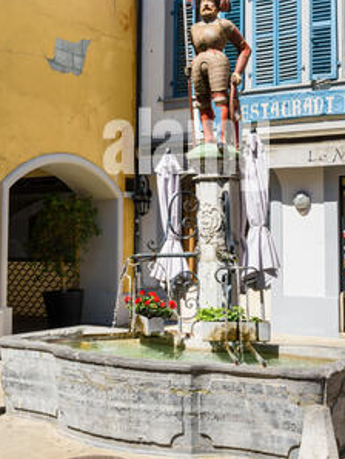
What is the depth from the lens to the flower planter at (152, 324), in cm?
784.8
